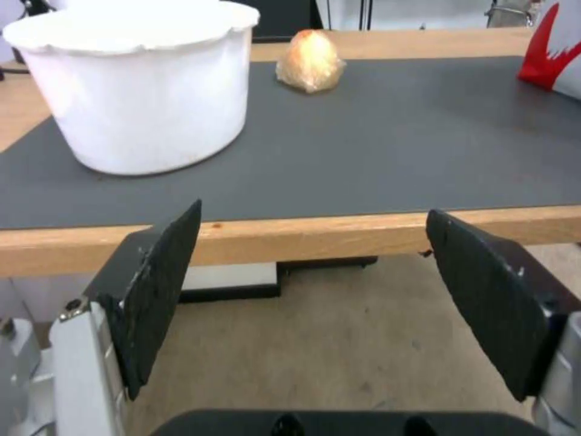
1. Please work out how wide the ball is.
Options: 3.2 inches | 6.6 inches
3.2 inches
